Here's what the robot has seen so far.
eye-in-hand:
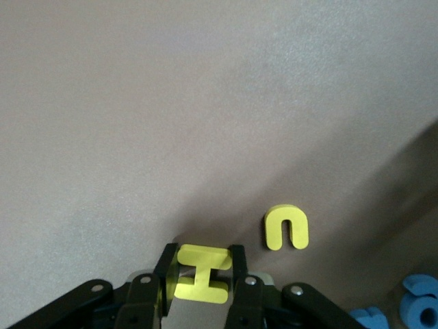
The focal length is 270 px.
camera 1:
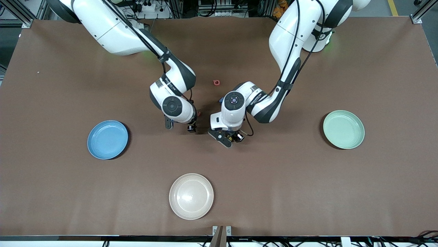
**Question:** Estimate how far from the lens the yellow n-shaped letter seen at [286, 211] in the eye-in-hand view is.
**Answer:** 14.8 cm

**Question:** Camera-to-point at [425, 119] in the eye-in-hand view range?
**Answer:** 14.7 cm

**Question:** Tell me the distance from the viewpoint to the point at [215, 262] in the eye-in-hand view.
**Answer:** 15.1 cm

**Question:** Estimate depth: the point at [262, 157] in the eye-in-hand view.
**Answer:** 15.3 cm

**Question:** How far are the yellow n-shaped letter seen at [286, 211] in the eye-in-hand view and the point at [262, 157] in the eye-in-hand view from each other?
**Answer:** 3.3 cm

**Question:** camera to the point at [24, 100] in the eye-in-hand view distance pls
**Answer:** 15.7 cm

